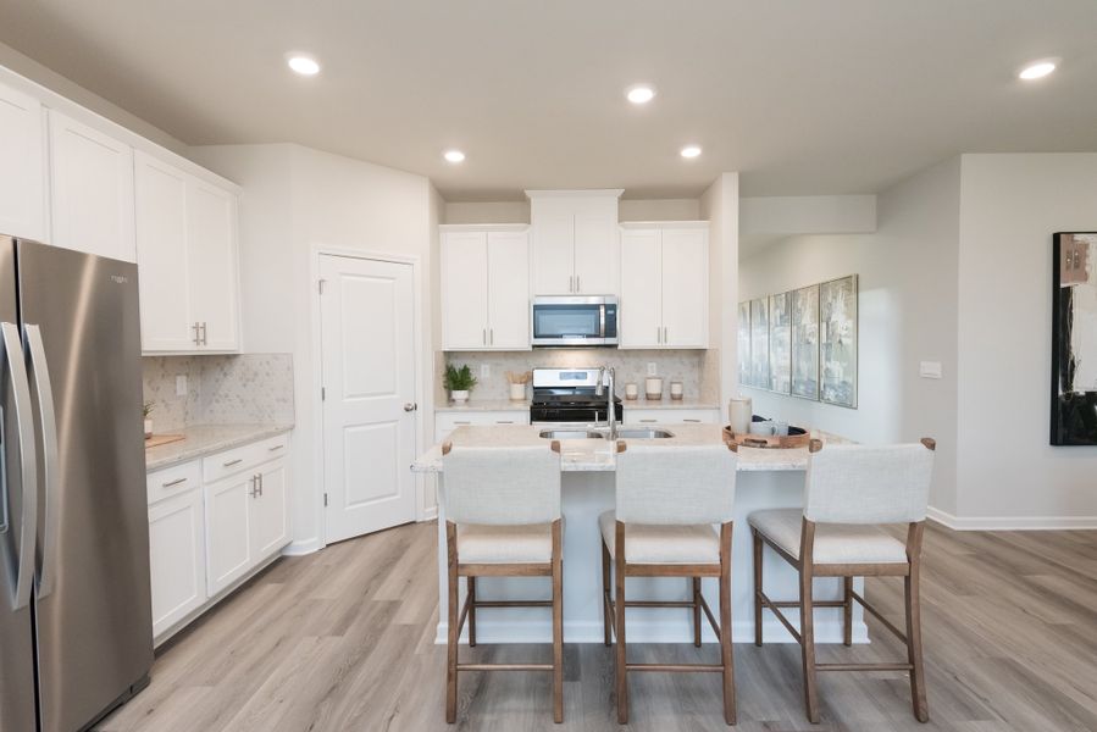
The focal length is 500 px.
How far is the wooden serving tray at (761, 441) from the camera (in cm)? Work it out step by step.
Edges: (722, 437), (810, 437)
Real span ~ 39.4 cm
Span in pixels = 810 - 722 = 88 px
Distance from the camera = focal length * real span / span in pixels = 500 * 39.4 / 88 = 223.9 cm
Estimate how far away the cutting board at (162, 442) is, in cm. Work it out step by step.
Edges: (145, 446), (184, 436)
Real span ~ 20.9 cm
Span in pixels = sqrt((184 - 145)**2 + (446 - 436)**2) = 40 px
Distance from the camera = focal length * real span / span in pixels = 500 * 20.9 / 40 = 261.2 cm
